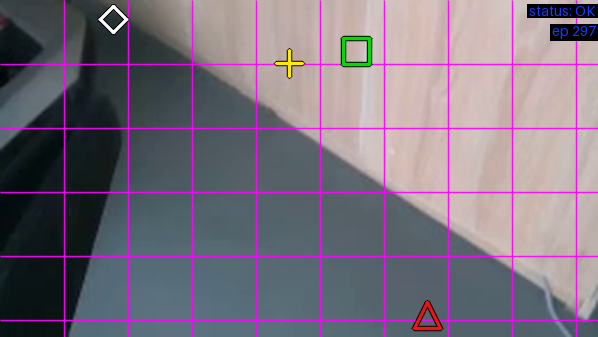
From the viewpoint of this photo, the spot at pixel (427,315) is 105.0 cm away.
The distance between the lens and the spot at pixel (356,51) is 98.0 cm.
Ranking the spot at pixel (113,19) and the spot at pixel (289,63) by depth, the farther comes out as the spot at pixel (113,19).
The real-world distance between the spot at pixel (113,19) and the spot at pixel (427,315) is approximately 81.6 cm.
